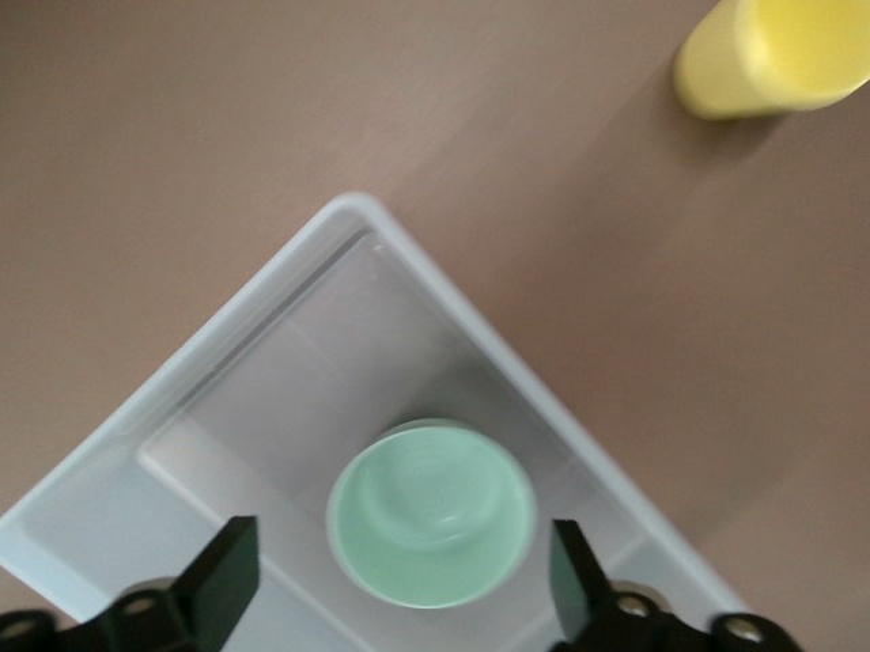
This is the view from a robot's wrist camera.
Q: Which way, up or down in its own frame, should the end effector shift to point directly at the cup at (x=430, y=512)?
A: down
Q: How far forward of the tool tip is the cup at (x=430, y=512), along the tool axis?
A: around 19.4 cm
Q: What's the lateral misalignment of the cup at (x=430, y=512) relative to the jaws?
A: right 0.4 cm
